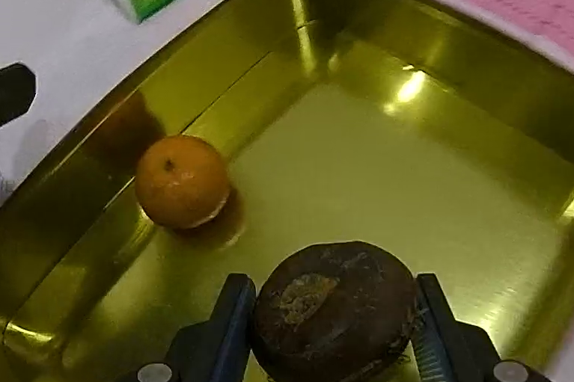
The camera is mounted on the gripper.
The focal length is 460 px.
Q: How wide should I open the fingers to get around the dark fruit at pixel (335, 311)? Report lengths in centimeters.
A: The width of the dark fruit at pixel (335, 311) is 4.2 centimeters.
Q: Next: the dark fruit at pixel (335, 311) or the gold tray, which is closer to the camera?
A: Between the gold tray and the dark fruit at pixel (335, 311), the nearer to the camera turns out to be the dark fruit.
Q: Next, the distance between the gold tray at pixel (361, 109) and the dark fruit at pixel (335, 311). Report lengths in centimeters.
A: The gold tray at pixel (361, 109) and the dark fruit at pixel (335, 311) are 12.9 centimeters apart.
